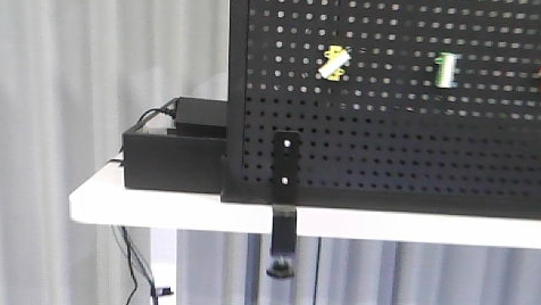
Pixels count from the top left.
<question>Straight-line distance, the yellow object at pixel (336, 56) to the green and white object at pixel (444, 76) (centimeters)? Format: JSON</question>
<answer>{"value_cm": 12.5}</answer>
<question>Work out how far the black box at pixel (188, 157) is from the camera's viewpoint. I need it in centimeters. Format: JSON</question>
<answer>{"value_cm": 71.0}</answer>
